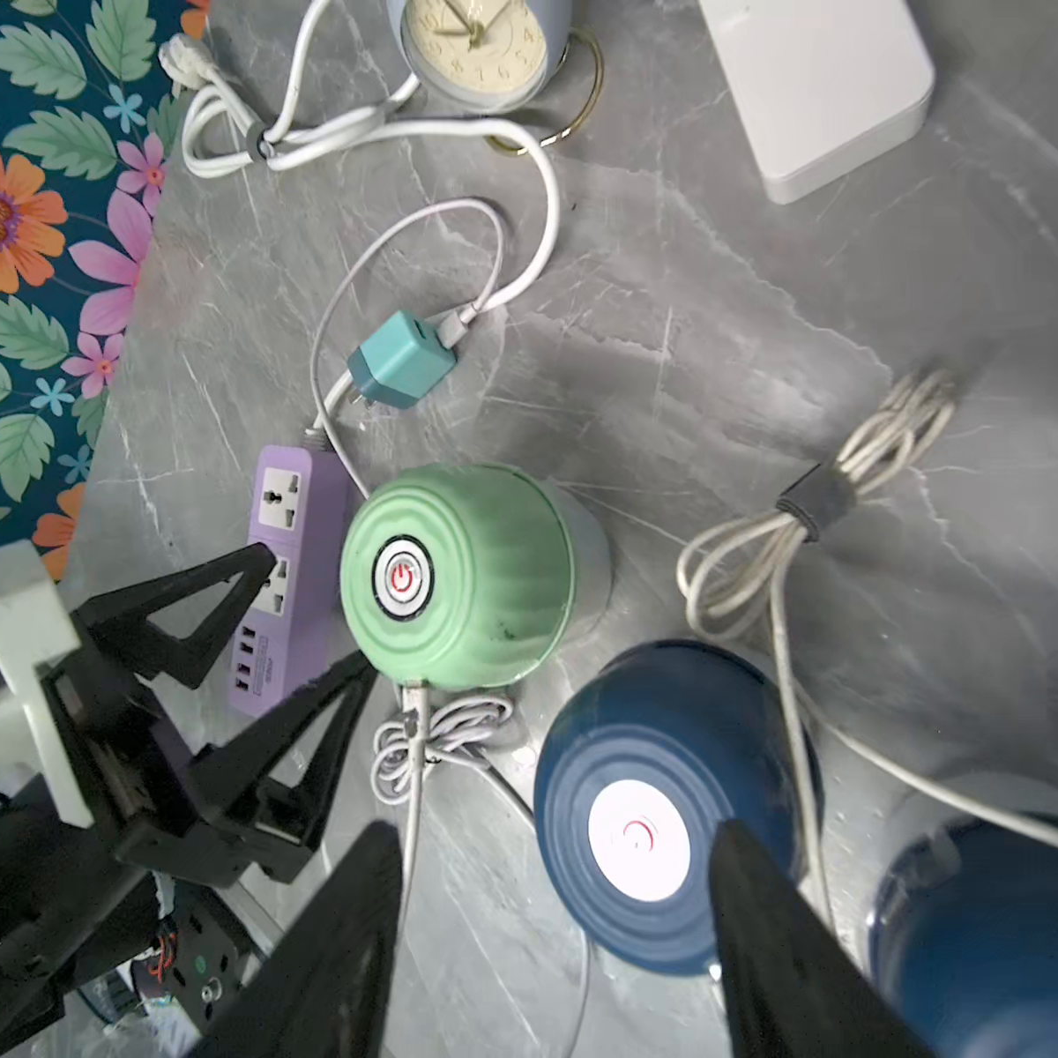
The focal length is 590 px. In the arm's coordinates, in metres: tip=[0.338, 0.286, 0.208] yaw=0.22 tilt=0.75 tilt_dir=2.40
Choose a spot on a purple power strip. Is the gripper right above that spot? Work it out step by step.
Purple power strip: at (301, 501)
Spot straight below the gripper: (677, 744)
Gap right in the image ≈ -0.251 m
Gap up in the image ≈ 0.091 m
Image right, in the arm's axes = (cos(yaw), sin(yaw)) = (cos(0.22), sin(0.22)) = (0.976, 0.218)
Image up, in the arm's axes = (-sin(yaw), cos(yaw)) = (-0.218, 0.976)
Move = gap right · image right + gap up · image up = -0.251 · (0.976, 0.218) + 0.091 · (-0.218, 0.976) = (-0.265, 0.034) m
New position = tip + move = (0.338, 0.286) + (-0.265, 0.034) = (0.073, 0.320) m
Length of the move = √((-0.265)² + 0.034²) = 0.267 m
Lined up (within 0.02 m)? 0.267 ≥ 0.02, so no
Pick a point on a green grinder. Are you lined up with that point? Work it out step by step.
Green grinder: at (478, 556)
Spot straight below the gripper: (677, 744)
Gap right in the image ≈ -0.069 m
Gap up in the image ≈ 0.050 m
Image right, in the arm's axes = (cos(yaw), sin(yaw)) = (cos(0.22), sin(0.22)) = (0.976, 0.218)
Image up, in the arm's axes = (-sin(yaw), cos(yaw)) = (-0.218, 0.976)
Move = gap right · image right + gap up · image up = -0.069 · (0.976, 0.218) + 0.050 · (-0.218, 0.976) = (-0.078, 0.034) m
New position = tip + move = (0.338, 0.286) + (-0.078, 0.034) = (0.260, 0.320) m
Length of the move = √((-0.078)² + 0.034²) = 0.085 m
Lined up (within 0.02 m)? 0.085 ≥ 0.02, so no
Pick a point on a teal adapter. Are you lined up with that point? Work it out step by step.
Teal adapter: at (401, 361)
Spot straight below the gripper: (677, 744)
Gap right in the image ≈ -0.165 m
Gap up in the image ≈ 0.155 m
Image right, in the arm's axes = (cos(yaw), sin(yaw)) = (cos(0.22), sin(0.22)) = (0.976, 0.218)
Image up, in the arm's axes = (-sin(yaw), cos(yaw)) = (-0.218, 0.976)
Move = gap right · image right + gap up · image up = -0.165 · (0.976, 0.218) + 0.155 · (-0.218, 0.976) = (-0.195, 0.115) m
New position = tip + move = (0.338, 0.286) + (-0.195, 0.115) = (0.143, 0.401) m
Length of the move = √((-0.195)² + 0.115²) = 0.226 m
Lined up (within 0.02 m)? 0.226 ≥ 0.02, so no
